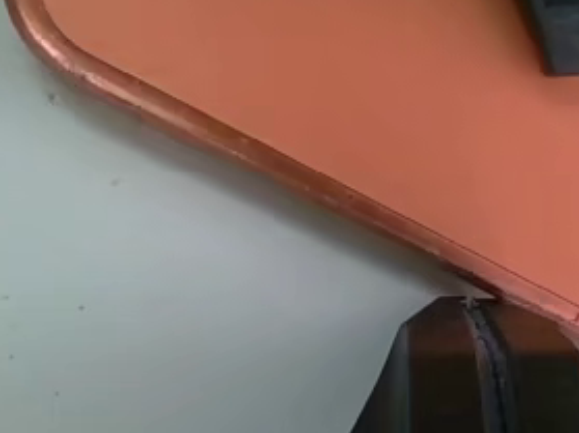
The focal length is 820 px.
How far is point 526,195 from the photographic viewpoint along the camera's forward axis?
0.306 feet

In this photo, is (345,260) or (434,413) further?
(345,260)

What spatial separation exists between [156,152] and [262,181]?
12 millimetres

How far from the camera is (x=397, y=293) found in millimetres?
99

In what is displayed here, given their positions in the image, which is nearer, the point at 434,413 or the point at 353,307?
the point at 434,413

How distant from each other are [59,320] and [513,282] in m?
0.05

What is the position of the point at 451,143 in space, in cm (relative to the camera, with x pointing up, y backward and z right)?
(0.8, -9.1, 1.8)

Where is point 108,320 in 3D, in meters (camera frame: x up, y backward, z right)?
(-0.012, -0.093, -0.020)

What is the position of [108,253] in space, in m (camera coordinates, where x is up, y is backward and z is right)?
(-0.004, -0.093, -0.020)

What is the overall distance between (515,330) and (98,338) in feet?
0.15

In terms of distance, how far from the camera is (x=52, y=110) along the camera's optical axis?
3.66 inches

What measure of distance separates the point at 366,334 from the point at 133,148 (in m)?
0.03

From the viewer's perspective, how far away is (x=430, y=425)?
6.6 centimetres

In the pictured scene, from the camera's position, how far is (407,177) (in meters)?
0.09

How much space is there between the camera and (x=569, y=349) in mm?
74

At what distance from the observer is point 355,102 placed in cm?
8.9

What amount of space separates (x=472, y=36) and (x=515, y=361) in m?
0.04

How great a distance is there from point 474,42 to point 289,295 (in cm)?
3.6

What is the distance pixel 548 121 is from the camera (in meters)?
0.09

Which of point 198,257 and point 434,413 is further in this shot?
point 198,257

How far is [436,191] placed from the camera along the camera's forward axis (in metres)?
0.09
